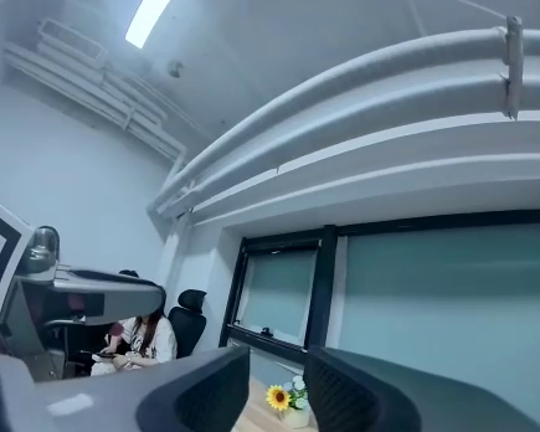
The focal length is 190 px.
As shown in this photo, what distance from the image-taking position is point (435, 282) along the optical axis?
0.753m

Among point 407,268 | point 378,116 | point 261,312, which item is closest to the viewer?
point 378,116

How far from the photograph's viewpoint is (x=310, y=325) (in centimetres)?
100.8

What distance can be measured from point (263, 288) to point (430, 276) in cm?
123.5

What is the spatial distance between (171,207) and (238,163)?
1179mm

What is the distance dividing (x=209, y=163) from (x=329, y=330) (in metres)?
1.341

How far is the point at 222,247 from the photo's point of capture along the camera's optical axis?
167.4cm

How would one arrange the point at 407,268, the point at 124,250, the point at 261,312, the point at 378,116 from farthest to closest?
the point at 124,250 > the point at 261,312 > the point at 407,268 > the point at 378,116

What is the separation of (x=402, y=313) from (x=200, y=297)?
1415 mm

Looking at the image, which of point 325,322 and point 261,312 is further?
point 261,312

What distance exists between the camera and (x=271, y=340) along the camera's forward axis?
1.168 meters

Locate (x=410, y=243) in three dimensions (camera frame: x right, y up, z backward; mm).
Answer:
(835, -137, -942)

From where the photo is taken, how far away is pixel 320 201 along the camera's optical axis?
1.106 meters

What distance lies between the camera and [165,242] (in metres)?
2.204

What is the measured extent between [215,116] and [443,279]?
275.0 centimetres

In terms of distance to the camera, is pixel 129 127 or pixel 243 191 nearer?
pixel 243 191

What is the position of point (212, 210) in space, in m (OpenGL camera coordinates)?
(-0.589, 0.067, -1.915)

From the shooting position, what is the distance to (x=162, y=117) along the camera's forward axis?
2055mm

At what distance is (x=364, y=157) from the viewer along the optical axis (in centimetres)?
94.3

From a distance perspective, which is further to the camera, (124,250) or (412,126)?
(124,250)

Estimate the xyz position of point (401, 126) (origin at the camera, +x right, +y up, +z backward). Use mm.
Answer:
(568, 422, -707)

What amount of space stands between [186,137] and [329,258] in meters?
2.380

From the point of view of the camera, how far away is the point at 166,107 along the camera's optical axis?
6.930 ft
